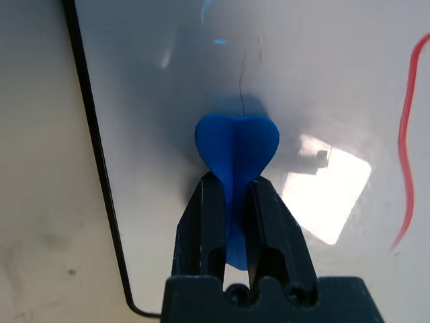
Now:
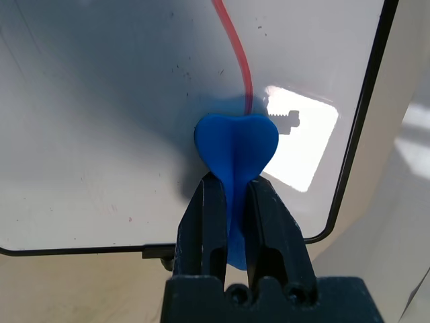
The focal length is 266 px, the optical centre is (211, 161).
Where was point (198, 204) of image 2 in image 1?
on the gripper
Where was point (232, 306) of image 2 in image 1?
on the gripper
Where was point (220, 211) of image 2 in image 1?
on the gripper
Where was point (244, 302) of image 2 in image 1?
on the gripper
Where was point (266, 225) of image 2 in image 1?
on the gripper
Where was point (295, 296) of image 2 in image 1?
on the gripper
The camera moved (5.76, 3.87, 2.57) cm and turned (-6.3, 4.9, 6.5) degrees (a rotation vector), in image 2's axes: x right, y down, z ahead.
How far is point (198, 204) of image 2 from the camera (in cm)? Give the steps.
In image 1: it moves with the camera, so can't triangulate
Estimated depth ≈ 9.6 cm
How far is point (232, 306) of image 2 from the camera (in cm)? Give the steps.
In image 1: it moves with the camera, so can't triangulate
Estimated depth ≈ 5.9 cm
